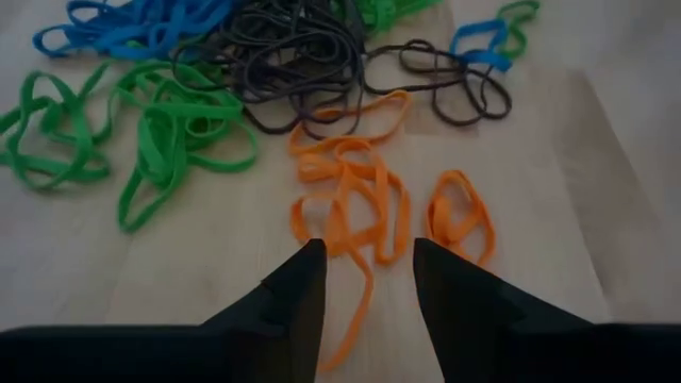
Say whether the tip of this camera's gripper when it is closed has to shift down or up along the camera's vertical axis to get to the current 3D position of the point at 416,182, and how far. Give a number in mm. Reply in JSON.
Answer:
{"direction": "up", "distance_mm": 25}

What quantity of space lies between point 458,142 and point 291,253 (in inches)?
4.38

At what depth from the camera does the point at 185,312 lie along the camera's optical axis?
138 mm

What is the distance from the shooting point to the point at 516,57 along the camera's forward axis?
0.772 feet

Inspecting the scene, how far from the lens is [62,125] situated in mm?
182

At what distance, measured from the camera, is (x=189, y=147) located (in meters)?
0.177

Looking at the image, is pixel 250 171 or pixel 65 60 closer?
pixel 250 171

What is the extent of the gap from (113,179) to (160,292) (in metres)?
0.067

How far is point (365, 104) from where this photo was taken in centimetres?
20.3

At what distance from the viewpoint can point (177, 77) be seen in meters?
0.193

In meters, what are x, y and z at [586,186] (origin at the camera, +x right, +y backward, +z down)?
(0.131, -0.183, -0.004)

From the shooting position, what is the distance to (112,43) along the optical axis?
0.668 feet

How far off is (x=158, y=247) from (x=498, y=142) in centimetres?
18.4

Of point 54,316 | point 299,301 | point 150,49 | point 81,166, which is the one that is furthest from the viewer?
point 150,49

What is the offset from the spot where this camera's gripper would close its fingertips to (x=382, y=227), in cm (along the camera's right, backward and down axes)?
(0.8, -5.1, -0.4)

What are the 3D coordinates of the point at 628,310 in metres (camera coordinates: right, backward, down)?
(0.126, -0.150, 0.051)

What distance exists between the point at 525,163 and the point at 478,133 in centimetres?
3.0

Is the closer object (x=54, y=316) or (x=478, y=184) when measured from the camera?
(x=54, y=316)

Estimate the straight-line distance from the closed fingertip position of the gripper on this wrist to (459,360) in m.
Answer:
0.040

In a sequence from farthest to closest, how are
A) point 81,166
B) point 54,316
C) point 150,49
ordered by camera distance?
point 150,49 → point 81,166 → point 54,316

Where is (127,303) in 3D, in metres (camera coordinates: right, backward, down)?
(-0.088, -0.139, 0.045)

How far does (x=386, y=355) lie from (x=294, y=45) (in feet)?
0.595

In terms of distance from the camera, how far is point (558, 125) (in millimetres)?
205

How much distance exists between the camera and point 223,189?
169 millimetres

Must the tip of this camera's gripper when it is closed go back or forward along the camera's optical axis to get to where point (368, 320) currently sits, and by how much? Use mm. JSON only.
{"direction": "forward", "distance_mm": 31}

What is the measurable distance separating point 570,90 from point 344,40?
0.150m

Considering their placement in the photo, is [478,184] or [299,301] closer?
[299,301]
